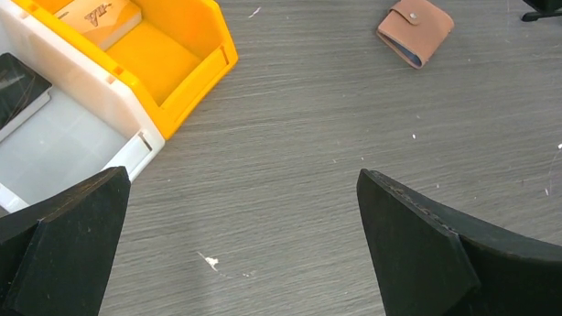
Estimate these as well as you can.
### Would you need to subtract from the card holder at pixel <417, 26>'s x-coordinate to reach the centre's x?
yes

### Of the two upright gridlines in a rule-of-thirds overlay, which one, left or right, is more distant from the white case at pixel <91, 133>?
right

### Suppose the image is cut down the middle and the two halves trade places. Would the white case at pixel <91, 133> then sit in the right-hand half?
yes

